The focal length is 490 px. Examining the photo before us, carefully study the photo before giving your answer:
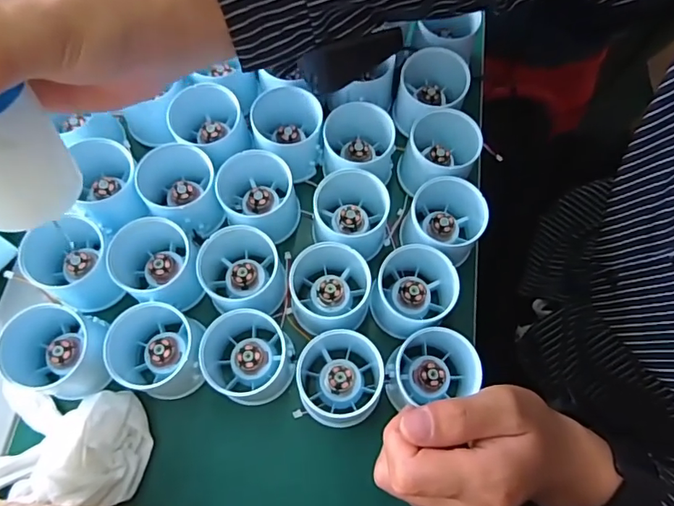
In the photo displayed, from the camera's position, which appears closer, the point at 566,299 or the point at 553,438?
the point at 553,438

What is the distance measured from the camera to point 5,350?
0.323 meters

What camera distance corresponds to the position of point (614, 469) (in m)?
0.299

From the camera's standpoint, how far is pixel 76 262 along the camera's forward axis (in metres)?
0.336

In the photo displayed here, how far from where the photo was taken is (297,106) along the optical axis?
1.243 feet

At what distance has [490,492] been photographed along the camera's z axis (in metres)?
0.242

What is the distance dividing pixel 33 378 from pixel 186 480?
0.120 m

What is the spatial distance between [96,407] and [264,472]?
4.44 inches

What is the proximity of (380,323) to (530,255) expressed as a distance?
30.4cm

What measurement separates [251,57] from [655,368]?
1.438ft

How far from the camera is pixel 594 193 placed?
547 mm

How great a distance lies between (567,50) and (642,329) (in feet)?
1.806

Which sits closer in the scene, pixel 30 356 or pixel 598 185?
pixel 30 356

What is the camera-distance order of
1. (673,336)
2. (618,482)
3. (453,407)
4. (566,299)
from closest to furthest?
(453,407), (618,482), (673,336), (566,299)

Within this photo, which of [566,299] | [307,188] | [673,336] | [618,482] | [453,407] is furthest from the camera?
[566,299]

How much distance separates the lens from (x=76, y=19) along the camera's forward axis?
0.668 feet

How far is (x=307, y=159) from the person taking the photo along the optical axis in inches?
14.86

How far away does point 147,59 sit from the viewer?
0.243m

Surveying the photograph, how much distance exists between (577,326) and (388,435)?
32.3 cm

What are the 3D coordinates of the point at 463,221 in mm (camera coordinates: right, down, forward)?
(95, -24, 365)

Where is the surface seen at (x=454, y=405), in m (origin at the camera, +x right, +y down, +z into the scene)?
(0.063, 0.080, 0.261)

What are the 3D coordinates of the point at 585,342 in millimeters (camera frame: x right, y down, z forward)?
(252, 90, 494)

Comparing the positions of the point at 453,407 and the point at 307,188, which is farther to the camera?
the point at 307,188
